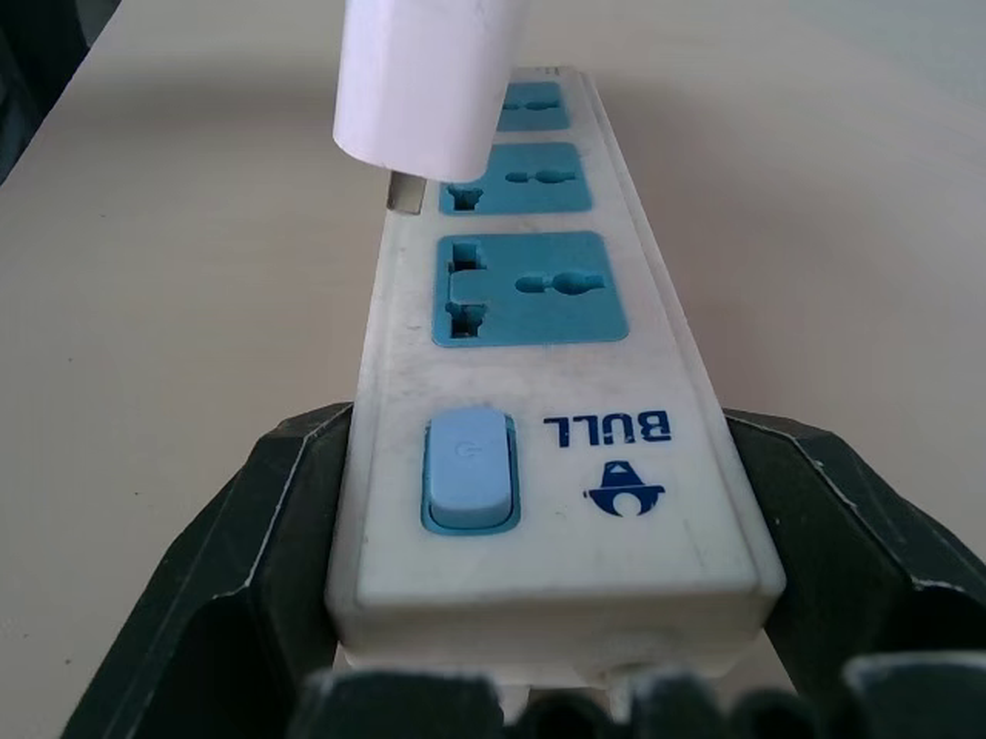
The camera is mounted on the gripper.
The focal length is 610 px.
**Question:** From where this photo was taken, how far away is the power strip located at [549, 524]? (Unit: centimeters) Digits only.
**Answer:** 7

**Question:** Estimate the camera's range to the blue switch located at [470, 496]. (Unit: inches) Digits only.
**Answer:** 3

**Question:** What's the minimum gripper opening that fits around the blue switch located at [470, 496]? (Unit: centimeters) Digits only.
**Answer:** 1

